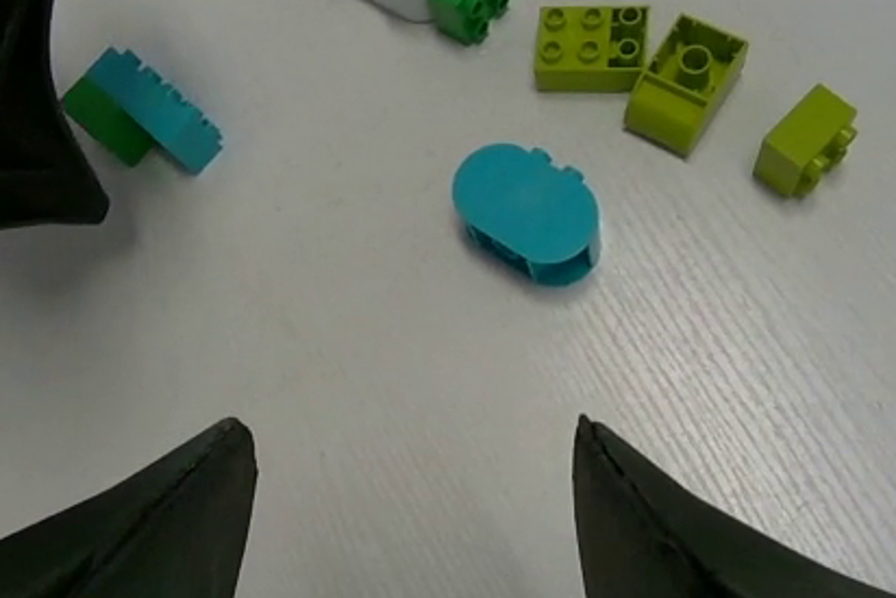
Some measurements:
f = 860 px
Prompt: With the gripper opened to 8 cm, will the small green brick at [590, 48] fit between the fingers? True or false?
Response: True

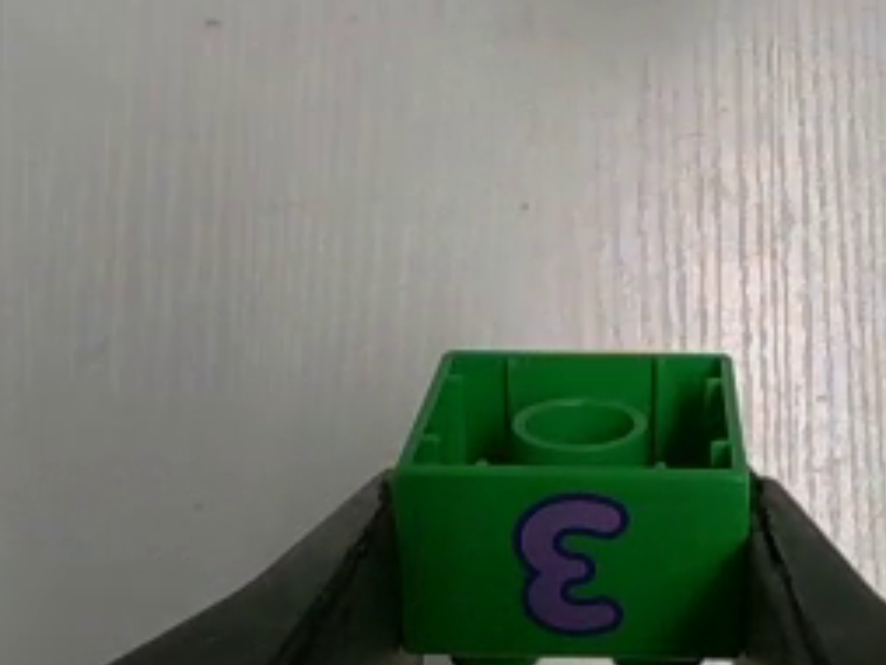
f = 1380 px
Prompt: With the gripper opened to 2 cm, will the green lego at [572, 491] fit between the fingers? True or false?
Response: False

